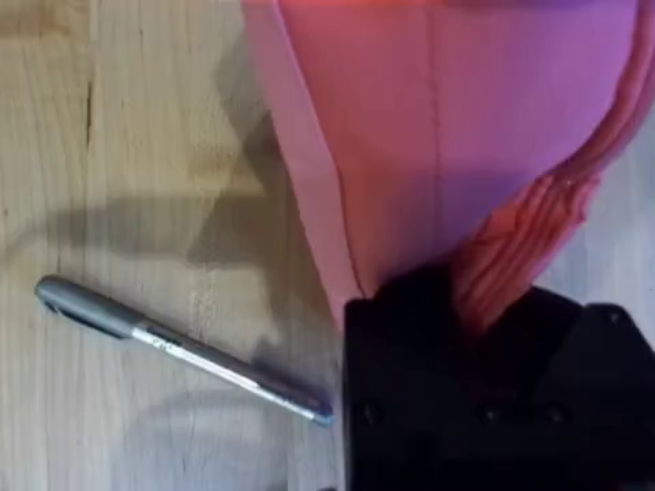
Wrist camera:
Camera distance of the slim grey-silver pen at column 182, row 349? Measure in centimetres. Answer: 22.6 cm
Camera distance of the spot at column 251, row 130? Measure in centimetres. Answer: 24.2 cm
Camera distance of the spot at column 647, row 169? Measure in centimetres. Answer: 27.3 cm
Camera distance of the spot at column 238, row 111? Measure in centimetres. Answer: 24.2 cm
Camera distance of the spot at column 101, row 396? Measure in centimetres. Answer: 22.4 cm
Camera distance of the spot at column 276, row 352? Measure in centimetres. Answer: 23.7 cm
